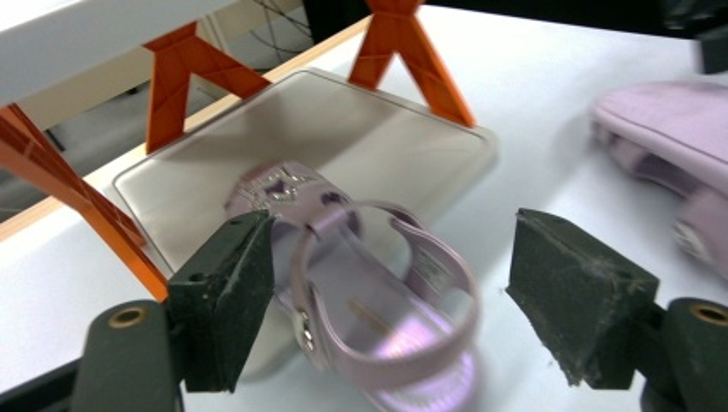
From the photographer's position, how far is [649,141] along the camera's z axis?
0.20 meters

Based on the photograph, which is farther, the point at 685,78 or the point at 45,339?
the point at 685,78

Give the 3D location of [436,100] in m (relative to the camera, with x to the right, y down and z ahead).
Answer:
(0.058, -0.085, 0.298)

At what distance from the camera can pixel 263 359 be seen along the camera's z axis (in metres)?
0.19

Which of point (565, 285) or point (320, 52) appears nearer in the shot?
point (565, 285)

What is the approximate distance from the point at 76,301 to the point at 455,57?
15.58 inches

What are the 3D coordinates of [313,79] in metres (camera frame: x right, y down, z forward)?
(-0.055, -0.136, 0.401)

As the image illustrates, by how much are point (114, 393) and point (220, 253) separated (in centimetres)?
3.3

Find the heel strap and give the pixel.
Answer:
(430, 258)

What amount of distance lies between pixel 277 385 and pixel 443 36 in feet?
1.33

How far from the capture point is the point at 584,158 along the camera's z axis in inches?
10.28

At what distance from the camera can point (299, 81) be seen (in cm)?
40.3

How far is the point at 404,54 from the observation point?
11.56 inches

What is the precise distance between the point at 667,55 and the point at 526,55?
11.8 cm

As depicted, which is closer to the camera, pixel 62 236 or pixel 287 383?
pixel 287 383

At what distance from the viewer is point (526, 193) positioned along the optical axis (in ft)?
0.81

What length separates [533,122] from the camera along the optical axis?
299mm

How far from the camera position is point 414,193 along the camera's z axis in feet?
0.84
